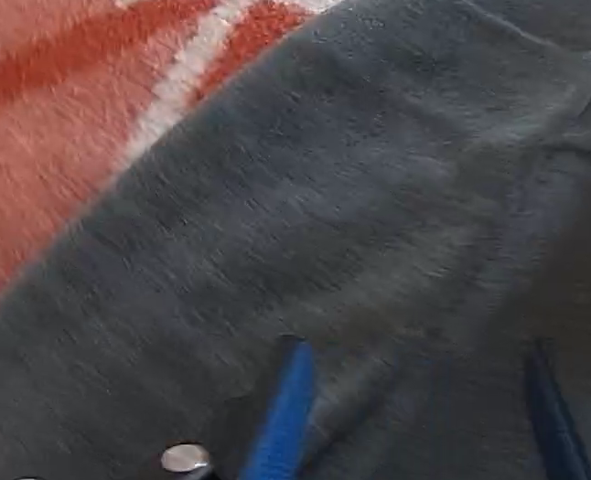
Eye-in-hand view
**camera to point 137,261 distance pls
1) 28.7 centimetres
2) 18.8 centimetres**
2) 18.8 centimetres

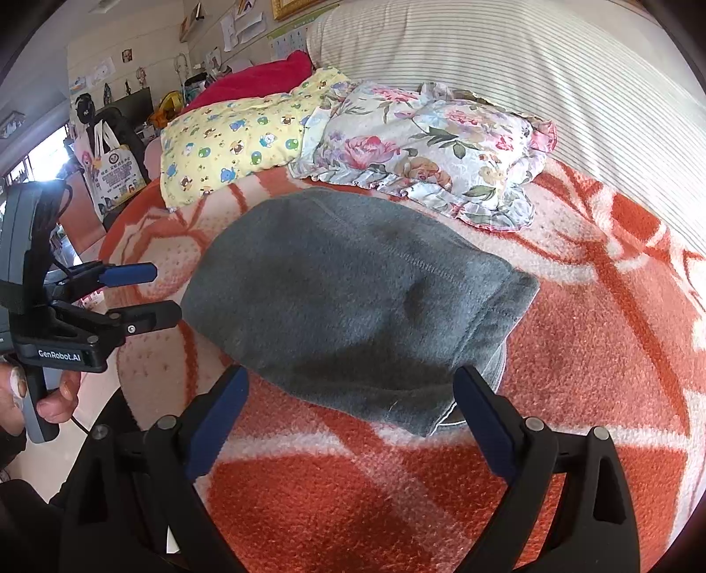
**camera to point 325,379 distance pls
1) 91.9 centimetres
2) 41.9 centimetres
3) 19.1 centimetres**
3) 19.1 centimetres

